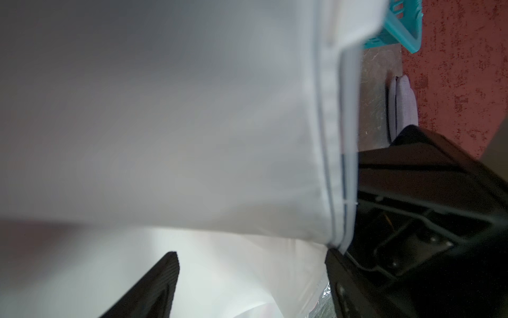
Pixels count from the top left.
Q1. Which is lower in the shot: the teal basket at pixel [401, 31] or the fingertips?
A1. the fingertips

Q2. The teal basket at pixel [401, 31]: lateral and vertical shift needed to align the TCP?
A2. right 14.4 cm; up 11.2 cm

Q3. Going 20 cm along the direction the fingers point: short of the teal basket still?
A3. no

